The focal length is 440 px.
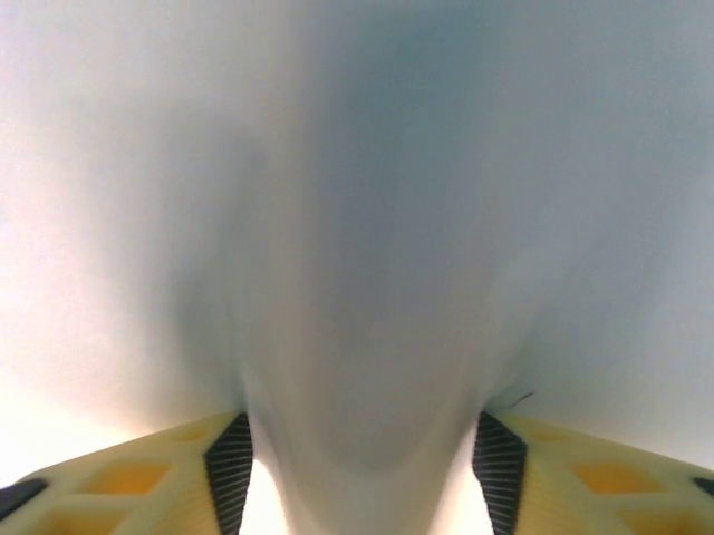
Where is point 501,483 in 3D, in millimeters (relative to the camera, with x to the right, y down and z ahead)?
(25, 38, 77)

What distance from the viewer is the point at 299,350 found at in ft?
0.28

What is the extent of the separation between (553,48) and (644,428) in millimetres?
78

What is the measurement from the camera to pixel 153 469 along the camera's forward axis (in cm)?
7.1

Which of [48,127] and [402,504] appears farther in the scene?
[402,504]

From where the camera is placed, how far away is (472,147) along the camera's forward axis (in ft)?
0.23

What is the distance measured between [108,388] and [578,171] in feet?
0.33

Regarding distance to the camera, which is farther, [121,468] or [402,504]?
[402,504]

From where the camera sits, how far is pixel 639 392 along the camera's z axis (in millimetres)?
87

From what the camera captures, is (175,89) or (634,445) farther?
(634,445)

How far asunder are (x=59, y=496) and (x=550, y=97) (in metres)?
0.09

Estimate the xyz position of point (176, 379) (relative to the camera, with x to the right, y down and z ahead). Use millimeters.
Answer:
(-37, 22, 89)

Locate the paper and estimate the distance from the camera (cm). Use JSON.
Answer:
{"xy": [368, 223], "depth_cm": 7.5}

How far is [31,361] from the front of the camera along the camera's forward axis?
0.09 meters

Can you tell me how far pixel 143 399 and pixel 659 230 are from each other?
0.10 m

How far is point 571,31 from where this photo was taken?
2.50 inches

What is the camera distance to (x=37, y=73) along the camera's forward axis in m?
0.07

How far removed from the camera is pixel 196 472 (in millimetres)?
66
